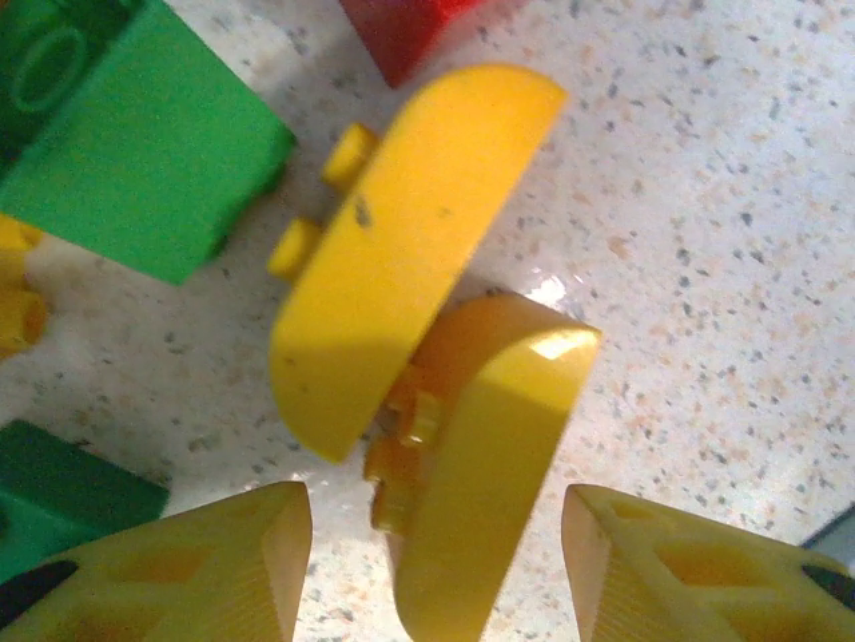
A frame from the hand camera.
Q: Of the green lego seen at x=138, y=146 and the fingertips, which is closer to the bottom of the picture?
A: The fingertips are closer to the bottom edge than the green lego seen at x=138, y=146.
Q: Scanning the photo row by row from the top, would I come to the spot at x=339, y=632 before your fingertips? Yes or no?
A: No.
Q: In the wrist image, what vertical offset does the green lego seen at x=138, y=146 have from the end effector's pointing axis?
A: Moving 6.3 cm up aligns it.
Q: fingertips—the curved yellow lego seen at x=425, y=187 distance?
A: It measures 5.7 cm.
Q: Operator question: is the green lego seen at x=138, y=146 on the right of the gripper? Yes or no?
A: no
